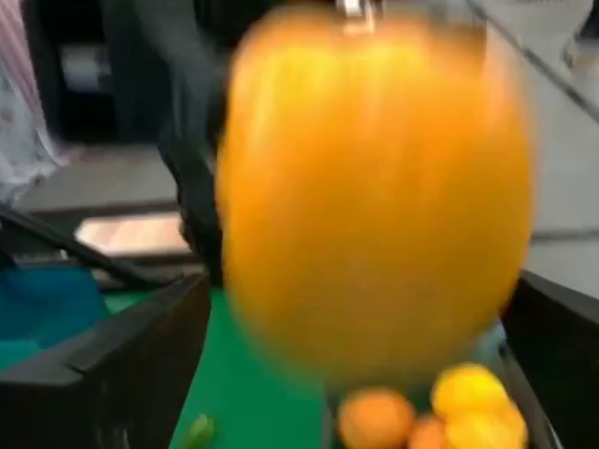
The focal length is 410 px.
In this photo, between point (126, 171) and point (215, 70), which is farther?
point (126, 171)

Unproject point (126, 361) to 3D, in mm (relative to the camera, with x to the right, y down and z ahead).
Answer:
(-31, 25, 74)

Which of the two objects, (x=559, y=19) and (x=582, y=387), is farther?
(x=559, y=19)

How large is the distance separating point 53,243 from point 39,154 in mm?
2581

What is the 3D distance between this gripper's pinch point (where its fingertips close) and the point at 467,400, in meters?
0.314

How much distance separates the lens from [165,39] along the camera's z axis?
142mm

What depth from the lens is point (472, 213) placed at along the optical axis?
0.078 metres

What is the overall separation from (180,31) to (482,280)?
127mm

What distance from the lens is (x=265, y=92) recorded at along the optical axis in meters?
0.083

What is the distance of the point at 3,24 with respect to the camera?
2.333 meters

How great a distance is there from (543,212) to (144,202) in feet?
6.543

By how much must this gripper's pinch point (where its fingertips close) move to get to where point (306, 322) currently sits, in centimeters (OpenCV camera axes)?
(-1.1, 0.3, -2.1)

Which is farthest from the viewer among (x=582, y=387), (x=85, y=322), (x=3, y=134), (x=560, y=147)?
(x=3, y=134)

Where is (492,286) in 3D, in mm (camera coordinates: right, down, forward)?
(41, 13, 84)

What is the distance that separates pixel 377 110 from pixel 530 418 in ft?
1.266

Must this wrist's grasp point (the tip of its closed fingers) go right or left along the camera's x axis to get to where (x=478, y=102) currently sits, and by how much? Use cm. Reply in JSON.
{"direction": "right", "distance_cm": 2.2}

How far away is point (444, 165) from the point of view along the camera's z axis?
0.076 m

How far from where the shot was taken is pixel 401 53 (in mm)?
79

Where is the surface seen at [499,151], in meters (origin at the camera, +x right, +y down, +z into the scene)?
(0.039, -0.014, 0.077)

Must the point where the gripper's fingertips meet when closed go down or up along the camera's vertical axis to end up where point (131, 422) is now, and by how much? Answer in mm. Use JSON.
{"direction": "down", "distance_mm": 19}

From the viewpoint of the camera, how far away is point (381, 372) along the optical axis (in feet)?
0.297

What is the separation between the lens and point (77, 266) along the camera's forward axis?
0.606 meters

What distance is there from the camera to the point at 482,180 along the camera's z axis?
3.03 inches

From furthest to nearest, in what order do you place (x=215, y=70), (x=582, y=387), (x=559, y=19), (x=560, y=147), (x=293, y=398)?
1. (x=559, y=19)
2. (x=560, y=147)
3. (x=293, y=398)
4. (x=215, y=70)
5. (x=582, y=387)

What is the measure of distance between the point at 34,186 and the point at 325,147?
306.3 centimetres

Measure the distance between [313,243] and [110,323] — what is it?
41mm

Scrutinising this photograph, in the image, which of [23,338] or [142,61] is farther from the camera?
[23,338]
